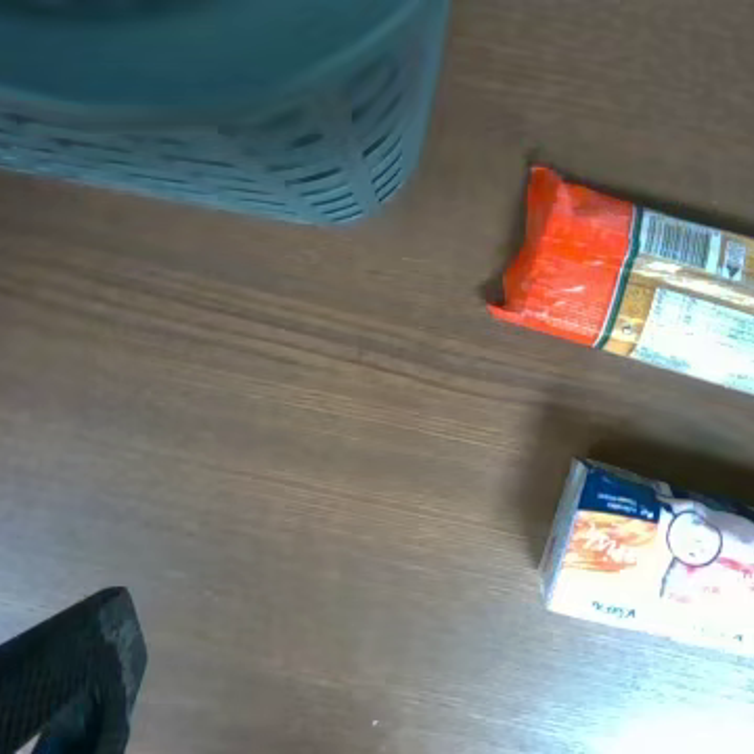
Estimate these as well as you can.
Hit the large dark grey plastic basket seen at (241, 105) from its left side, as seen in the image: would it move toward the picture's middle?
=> yes
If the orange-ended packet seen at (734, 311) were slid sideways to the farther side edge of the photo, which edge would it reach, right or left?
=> left
